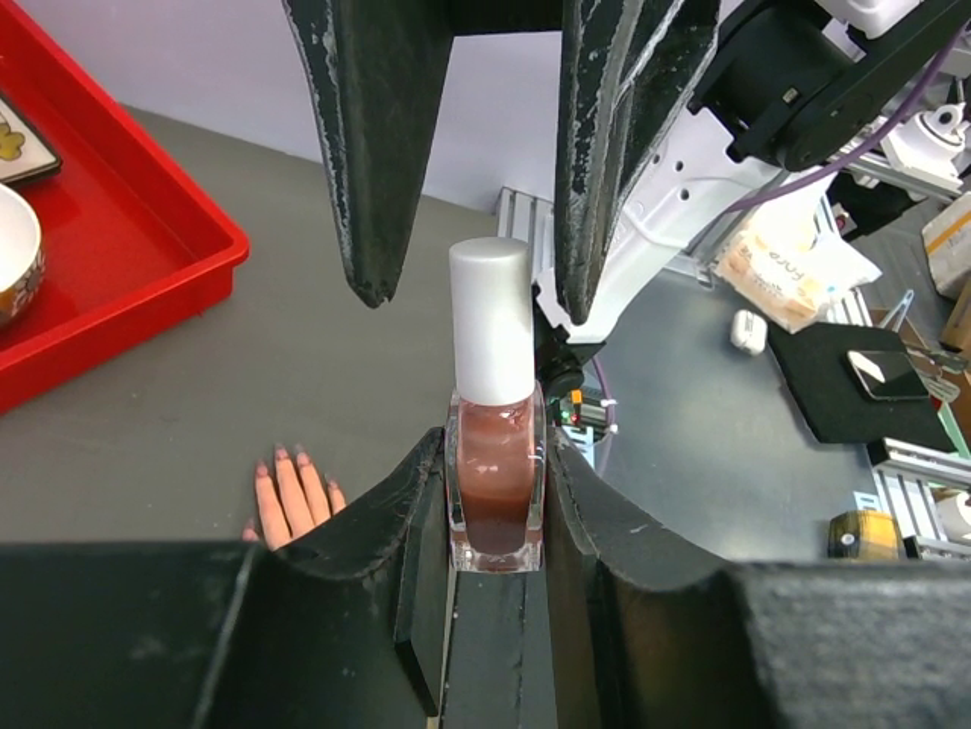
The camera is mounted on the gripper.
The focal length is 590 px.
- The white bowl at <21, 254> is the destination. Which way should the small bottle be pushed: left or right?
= left
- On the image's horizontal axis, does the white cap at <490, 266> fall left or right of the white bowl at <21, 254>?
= right
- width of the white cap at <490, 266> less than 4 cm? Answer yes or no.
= yes
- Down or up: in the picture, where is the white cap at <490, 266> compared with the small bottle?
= up
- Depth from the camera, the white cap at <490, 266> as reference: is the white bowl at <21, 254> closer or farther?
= farther
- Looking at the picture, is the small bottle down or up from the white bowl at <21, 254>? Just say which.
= down
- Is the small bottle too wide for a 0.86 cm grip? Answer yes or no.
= yes
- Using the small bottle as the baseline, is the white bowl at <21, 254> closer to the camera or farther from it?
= farther
